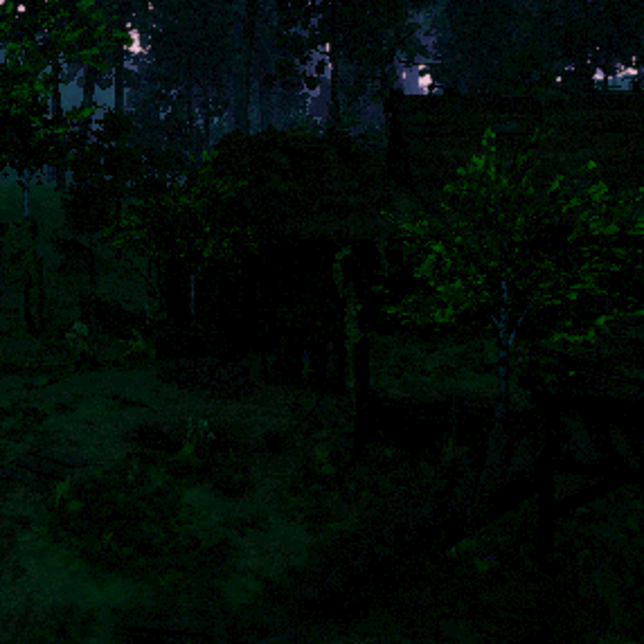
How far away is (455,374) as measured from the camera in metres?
18.8

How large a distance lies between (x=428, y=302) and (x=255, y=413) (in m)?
6.58

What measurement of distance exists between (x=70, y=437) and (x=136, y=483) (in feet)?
10.2

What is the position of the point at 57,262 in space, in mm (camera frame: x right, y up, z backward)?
(-15084, 3338, -39466)

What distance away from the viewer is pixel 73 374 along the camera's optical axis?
60.3ft

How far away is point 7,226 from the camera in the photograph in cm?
2154

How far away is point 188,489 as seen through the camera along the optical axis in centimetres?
1197

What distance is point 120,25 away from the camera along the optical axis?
200ft

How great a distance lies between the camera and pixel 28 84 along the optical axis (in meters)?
23.5

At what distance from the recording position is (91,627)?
8.91 meters

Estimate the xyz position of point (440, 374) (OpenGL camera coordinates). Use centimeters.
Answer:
(268, -109, -1847)

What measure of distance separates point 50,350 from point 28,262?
352 cm

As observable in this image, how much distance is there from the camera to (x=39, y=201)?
49.5 m

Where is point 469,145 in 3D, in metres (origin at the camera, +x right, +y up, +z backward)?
(5.22, 6.47, -26.38)

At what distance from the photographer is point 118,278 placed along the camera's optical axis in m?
35.2
